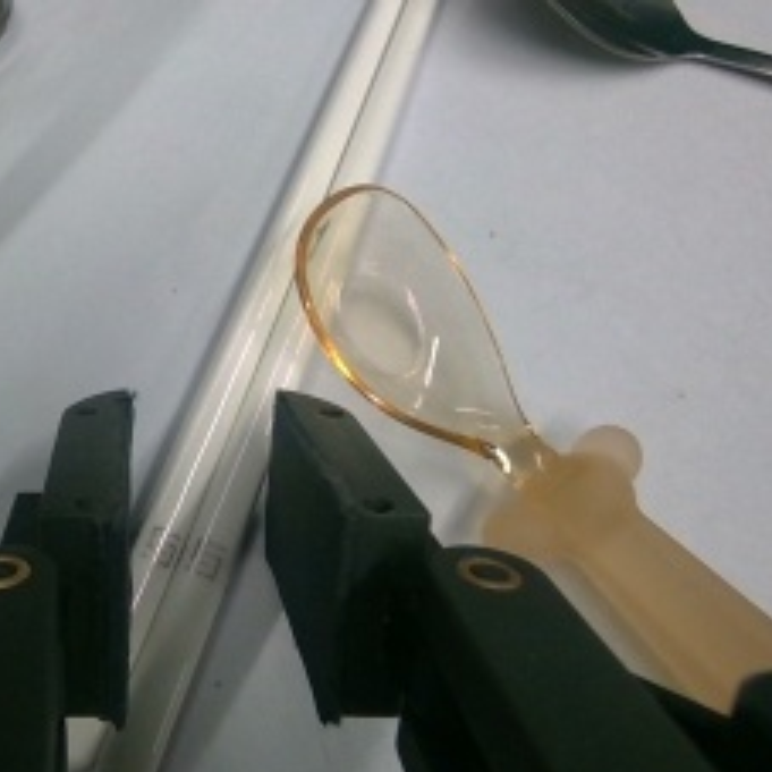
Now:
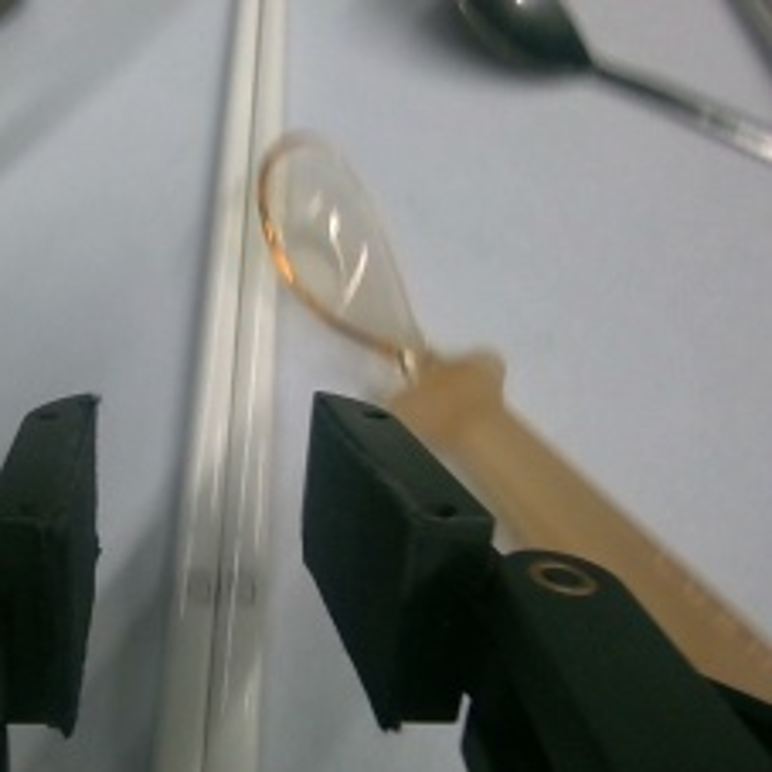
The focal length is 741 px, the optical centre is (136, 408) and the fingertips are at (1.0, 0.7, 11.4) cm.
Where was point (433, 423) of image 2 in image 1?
[548, 539]
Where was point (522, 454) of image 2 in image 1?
[655, 566]
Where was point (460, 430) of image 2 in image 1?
[584, 545]
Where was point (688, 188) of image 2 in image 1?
out of view
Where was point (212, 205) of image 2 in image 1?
[253, 259]
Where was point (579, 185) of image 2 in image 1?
[694, 204]
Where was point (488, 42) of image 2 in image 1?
[575, 40]
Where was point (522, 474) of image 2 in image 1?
[651, 586]
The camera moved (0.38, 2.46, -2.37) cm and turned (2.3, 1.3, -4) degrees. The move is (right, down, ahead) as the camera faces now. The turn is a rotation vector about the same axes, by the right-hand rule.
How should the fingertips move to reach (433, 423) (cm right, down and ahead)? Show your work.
In image 1: (548, 539)
Lens distortion: small
With the camera's turn undone = (548, 539) rotated by (-2.3, -1.3, 4) degrees = (519, 596)
Disparity in y = 596 - 423 = 173 px
Pixels from centre = 596 - 408 = 188 px
Depth = (focal length × move down - pixels from centre × move ahead) / disparity = (741 × 2.46 - 188 × (-2.37)) / 173 = (1822.86 - (-445.56)) / 173 = 2268.42 / 173 = 13.1 cm
Right of the camera = (x - centre x) × depth / focal length = (433 - 136) × 13.1 / 741 = 5.3 cm
Down from the camera = (y - centre y) × depth / focal length = (423 - 408) × 13.1 / 741 = 0.3 cm
From the fingertips = (right, down, depth) - fingertips = (5.3, 0.3, 13.1) - (1.0, 0.7, 11.4) = (4.3, -0.4, 1.7) cm
Would closing now pinch that exact spot? no
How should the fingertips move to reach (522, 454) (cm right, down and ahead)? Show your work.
In image 1: (655, 566)
Lens distortion: small
With the camera's turn undone = (655, 566) rotated by (-2.3, -1.3, 4) degrees = (622, 630)
Disparity in y = 630 - 454 = 176 px
Pixels from centre = 630 - 408 = 222 px
Depth = (focal length × move down - pixels from centre × move ahead) / disparity = (741 × 2.46 - 222 × (-2.37)) / 176 = (1822.86 - (-526.14)) / 176 = 2349 / 176 = 13.3 cm
Right of the camera = (x - centre x) × depth / focal length = (522 - 136) × 13.3 / 741 = 6.9 cm
Down from the camera = (y - centre y) × depth / focal length = (454 - 408) × 13.3 / 741 = 0.8 cm
From the fingertips = (right, down, depth) - fingertips = (6.9, 0.8, 13.3) - (1.0, 0.7, 11.4) = (5.9, 0.1, 1.9) cm
Would closing now pinch that exact spot? no
